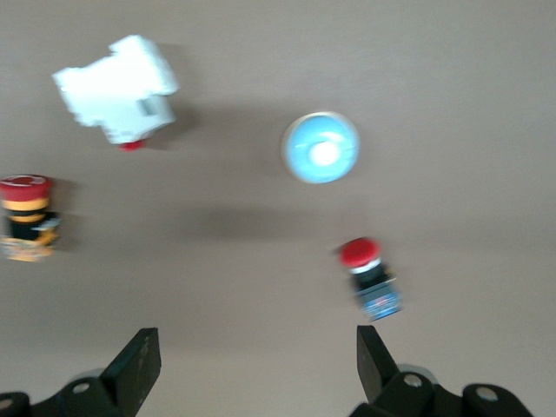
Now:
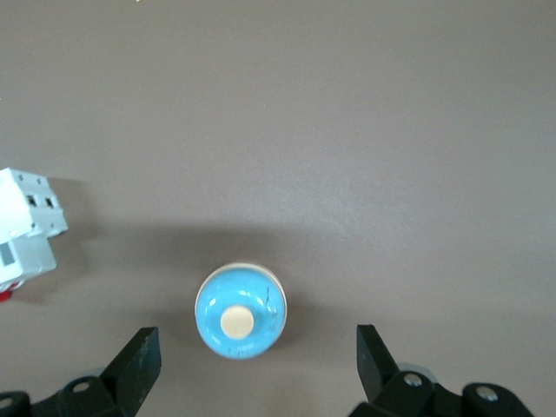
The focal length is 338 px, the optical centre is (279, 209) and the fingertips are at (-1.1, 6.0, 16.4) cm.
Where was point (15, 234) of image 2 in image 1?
[152, 91]
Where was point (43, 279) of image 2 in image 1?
[166, 130]
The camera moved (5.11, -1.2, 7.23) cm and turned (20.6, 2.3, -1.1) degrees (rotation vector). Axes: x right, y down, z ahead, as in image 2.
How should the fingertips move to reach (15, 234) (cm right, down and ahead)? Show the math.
Match in image 1: (152, 91)
Lens distortion: small
Without the rotation = (152, 91) rotated by (-20.6, -2.3, 1.1) degrees = (145, 214)
Disparity in x = 145 - 15 = 130 px
Pixels from centre = 145 - 279 = -134 px
Depth = (focal length * move right - pixels from centre * move ahead) / disparity = (338 * 5.11 - (-134) * 7.23) / 130 = (1727.18 - (-968.82)) / 130 = 2696 / 130 = 20.7 cm
Right of the camera ≈ -16.4 cm
Down from the camera ≈ 1.5 cm
From the fingertips = (right, down, depth) - fingertips = (-16.4, 1.5, 20.7) - (-1.1, 6.0, 16.4) = (-15.3, -4.5, 4.3) cm
Between the fingers? no
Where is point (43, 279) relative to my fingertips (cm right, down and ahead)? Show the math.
Match in image 1: (166, 130)
Lens distortion: small
Without the rotation = (166, 130) rotated by (-20.6, -2.3, 1.1) degrees = (153, 251)
Disparity in x = 153 - 43 = 110 px
Pixels from centre = 153 - 279 = -126 px
Depth = (focal length * move right - pixels from centre * move ahead) / disparity = (338 * 5.11 - (-126) * 7.23) / 110 = (1727.18 - (-910.98)) / 110 = 2638.16 / 110 = 24.0 cm
Right of the camera ≈ -17.0 cm
Down from the camera ≈ 5.0 cm
From the fingertips = (right, down, depth) - fingertips = (-17.0, 5.0, 24.0) - (-1.1, 6.0, 16.4) = (-15.9, -1.0, 7.6) cm
Between the fingers? no
